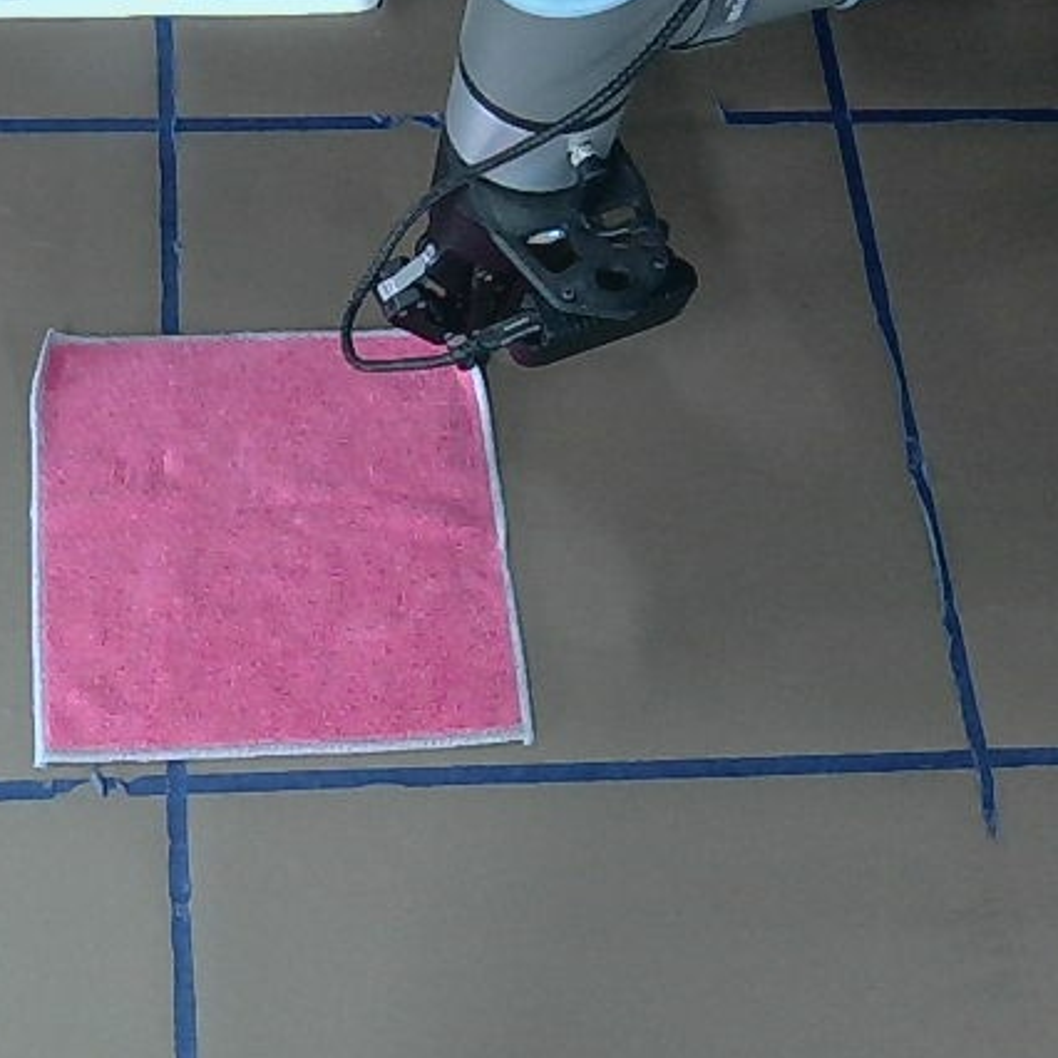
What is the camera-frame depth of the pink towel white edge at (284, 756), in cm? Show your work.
Actual span ≈ 24.2 cm
Edges: (38, 766), (530, 746)
Span in pixels = √((530 − 38)² + (766 − 746)²) = 492 px
Focal length ≈ 1710 px
Distance from the camera = focal length × actual span ÷ span in pixels = 1710 × 24.2 ÷ 492 = 84.1 cm
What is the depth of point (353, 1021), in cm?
79.0
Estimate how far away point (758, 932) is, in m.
0.816
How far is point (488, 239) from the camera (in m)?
0.777
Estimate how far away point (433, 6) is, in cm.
103.4
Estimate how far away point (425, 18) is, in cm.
103.1
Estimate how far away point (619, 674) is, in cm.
87.0
